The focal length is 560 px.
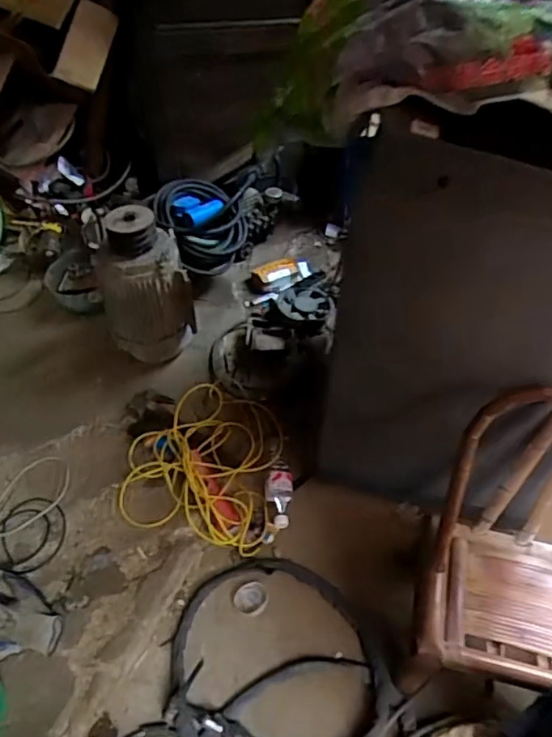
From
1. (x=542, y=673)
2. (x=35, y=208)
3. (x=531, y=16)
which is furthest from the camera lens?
(x=35, y=208)

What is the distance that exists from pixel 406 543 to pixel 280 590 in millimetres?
299

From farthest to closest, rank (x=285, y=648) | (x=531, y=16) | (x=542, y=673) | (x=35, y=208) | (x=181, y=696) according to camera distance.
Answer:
1. (x=35, y=208)
2. (x=285, y=648)
3. (x=181, y=696)
4. (x=542, y=673)
5. (x=531, y=16)

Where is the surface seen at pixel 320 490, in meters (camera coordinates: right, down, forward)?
(0.104, 0.288, 1.315)

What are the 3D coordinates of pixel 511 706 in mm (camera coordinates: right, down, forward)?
(436, 625, 1027)

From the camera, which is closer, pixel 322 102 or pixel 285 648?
pixel 322 102

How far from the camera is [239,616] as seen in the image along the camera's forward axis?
1.139 m

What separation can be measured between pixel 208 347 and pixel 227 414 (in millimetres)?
187

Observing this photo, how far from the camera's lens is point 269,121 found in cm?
81.5

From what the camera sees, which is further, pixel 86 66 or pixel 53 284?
pixel 53 284

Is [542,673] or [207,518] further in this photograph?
[207,518]

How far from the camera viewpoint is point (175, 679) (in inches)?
42.50

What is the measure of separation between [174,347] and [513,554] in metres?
0.857

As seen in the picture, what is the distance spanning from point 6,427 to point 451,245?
3.267 feet

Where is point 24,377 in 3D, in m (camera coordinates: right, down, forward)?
(-0.582, 0.022, 1.287)

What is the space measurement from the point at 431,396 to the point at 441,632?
0.414 m

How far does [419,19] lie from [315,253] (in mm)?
1021

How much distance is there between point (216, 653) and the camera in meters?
1.085

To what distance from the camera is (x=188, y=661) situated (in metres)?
1.070

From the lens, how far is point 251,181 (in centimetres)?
135.0

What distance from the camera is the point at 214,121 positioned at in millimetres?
1322

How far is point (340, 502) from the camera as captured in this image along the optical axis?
1.310 meters

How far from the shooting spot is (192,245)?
1370 mm
